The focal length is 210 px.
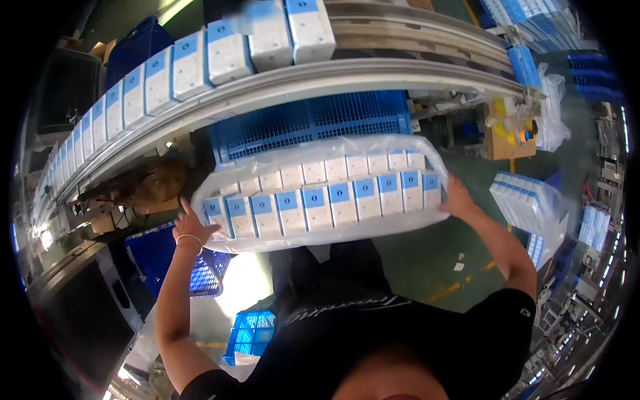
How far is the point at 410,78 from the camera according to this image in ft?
1.167

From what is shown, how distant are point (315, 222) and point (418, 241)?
4.565 feet

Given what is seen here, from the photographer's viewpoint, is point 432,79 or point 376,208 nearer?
point 432,79

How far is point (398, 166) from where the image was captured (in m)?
0.606

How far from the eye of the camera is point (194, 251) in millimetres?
349

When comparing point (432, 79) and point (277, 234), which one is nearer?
point (432, 79)

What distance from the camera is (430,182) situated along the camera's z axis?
53.1cm

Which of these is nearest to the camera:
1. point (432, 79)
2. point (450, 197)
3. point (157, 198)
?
point (432, 79)

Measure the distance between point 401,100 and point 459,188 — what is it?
1.489ft

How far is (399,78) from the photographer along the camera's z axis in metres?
0.355

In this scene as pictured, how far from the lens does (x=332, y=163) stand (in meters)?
0.588

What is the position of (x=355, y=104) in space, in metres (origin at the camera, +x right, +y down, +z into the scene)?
(0.107, -0.372, 0.714)

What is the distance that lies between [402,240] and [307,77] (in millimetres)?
1562

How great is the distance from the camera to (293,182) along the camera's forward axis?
23.08 inches

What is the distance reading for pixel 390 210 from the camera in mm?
539

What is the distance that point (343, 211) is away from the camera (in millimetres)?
526

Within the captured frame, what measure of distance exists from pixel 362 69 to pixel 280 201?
1.171 ft

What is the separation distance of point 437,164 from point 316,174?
1.145 feet

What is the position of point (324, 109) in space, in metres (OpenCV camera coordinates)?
(-0.012, -0.347, 0.716)

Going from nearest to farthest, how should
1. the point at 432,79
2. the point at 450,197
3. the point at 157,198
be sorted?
the point at 432,79
the point at 450,197
the point at 157,198

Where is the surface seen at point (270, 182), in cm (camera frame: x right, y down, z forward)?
(-16.6, -5.5, 57.7)

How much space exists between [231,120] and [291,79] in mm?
459
